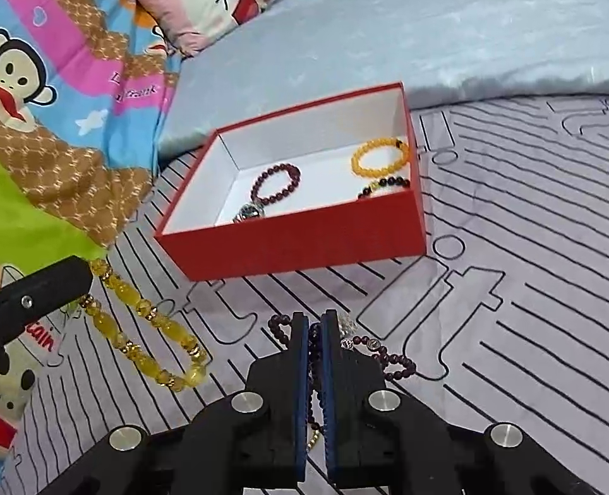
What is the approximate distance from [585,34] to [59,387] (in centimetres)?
80.8

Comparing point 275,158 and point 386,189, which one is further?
point 275,158

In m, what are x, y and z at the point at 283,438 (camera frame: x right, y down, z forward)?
(-0.004, 0.039, 0.074)

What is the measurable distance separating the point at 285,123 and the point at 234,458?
0.409 meters

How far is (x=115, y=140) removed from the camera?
23.46 inches

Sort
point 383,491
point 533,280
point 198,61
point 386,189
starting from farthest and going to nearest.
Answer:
point 198,61 → point 386,189 → point 533,280 → point 383,491

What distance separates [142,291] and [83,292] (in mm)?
248

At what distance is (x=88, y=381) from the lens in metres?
0.332

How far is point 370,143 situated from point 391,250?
0.546 feet

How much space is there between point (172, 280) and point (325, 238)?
18.2cm

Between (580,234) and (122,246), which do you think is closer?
(580,234)

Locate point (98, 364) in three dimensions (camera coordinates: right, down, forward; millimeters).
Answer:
(-207, 120, 343)

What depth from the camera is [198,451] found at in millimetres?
65

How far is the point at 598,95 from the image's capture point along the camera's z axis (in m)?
0.350

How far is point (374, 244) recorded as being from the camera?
297mm

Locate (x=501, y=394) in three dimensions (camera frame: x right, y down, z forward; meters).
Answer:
(0.119, 0.091, 0.205)

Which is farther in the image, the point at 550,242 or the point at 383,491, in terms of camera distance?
the point at 550,242

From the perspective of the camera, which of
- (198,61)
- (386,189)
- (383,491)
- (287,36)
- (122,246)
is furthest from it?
(198,61)

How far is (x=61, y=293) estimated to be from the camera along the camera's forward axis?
14.5 centimetres

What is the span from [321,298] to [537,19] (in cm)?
56.3

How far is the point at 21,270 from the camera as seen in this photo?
1.236ft

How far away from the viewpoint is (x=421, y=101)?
43.2 centimetres

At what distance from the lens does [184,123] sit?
1.916 feet
